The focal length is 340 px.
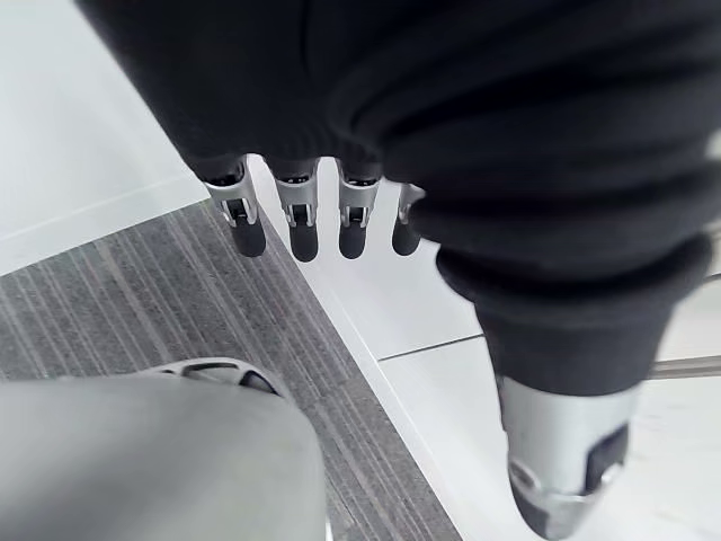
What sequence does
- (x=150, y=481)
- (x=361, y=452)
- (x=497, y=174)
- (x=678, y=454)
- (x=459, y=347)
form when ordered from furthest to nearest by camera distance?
(x=361, y=452) → (x=459, y=347) → (x=678, y=454) → (x=150, y=481) → (x=497, y=174)

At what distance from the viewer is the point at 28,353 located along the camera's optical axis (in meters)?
0.463

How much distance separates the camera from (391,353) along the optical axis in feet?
1.741

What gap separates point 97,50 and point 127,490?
1.418ft

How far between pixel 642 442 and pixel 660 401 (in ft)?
0.159

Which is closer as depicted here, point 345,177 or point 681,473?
point 345,177

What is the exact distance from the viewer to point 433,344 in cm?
44.5

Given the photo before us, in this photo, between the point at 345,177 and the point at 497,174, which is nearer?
the point at 497,174

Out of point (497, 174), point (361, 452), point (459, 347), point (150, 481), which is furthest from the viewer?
point (361, 452)

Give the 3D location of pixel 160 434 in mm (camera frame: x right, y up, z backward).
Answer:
(-95, -70, -154)

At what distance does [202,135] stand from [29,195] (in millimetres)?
592

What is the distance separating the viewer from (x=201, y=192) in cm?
57.9

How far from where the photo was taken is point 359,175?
0.140 meters

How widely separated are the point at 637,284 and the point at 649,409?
0.789 feet

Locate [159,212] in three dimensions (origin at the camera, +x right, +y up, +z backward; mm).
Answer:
(-340, 108, -552)

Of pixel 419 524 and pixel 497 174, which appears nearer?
pixel 497 174

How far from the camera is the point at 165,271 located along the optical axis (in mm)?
537

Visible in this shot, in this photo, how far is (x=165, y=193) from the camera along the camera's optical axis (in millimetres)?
558

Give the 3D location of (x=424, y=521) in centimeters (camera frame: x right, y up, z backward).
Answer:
(9.8, -43.2, -60.5)

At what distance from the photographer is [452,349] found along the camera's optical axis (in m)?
0.420

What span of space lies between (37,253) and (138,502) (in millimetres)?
555

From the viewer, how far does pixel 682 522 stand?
0.797 feet

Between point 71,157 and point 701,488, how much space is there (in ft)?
2.452
